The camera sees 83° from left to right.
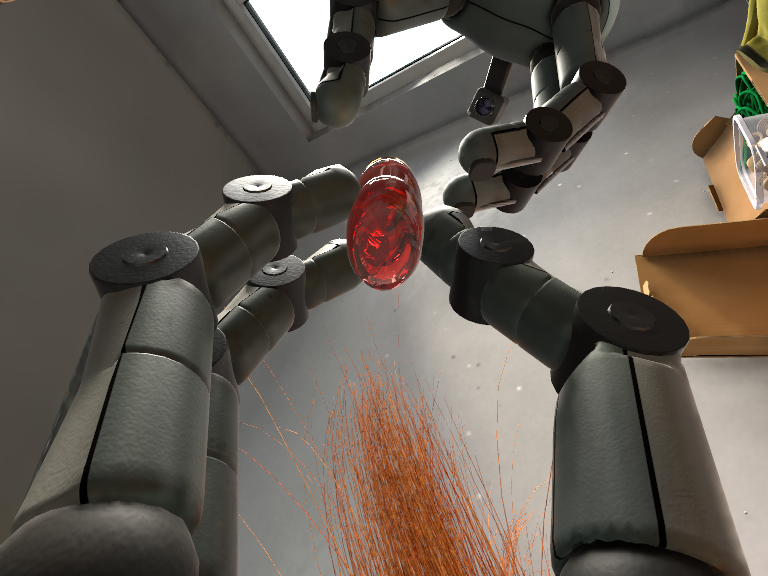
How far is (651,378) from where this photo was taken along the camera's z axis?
6.8cm

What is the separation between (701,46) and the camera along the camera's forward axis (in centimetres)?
112.5

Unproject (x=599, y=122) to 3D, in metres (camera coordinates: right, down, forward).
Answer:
(0.081, -0.063, 0.162)

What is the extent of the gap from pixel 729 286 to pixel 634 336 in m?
0.696

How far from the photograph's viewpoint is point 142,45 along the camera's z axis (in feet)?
5.645

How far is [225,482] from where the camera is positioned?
71 mm

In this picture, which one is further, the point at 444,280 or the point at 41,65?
the point at 41,65

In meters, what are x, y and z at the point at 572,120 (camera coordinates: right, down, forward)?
(0.064, -0.057, 0.146)

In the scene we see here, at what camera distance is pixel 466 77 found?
1.541m

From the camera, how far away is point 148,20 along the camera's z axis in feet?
5.556

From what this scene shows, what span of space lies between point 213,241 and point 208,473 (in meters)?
0.041

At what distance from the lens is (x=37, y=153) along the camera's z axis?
1348 millimetres

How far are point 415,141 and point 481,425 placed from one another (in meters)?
1.320

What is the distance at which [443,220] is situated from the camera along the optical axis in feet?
0.378

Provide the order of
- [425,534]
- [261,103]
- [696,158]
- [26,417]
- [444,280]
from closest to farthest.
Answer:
[444,280], [425,534], [696,158], [26,417], [261,103]

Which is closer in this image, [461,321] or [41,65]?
[461,321]

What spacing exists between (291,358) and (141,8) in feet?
5.041

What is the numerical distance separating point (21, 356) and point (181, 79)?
126.3cm

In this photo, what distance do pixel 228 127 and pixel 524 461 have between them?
74.73 inches

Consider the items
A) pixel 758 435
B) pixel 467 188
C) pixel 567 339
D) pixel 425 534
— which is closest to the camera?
pixel 567 339

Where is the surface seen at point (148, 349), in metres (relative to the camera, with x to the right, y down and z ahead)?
(-0.031, 0.008, 0.057)

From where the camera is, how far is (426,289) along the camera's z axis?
104.0 centimetres

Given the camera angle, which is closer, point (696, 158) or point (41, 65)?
point (696, 158)
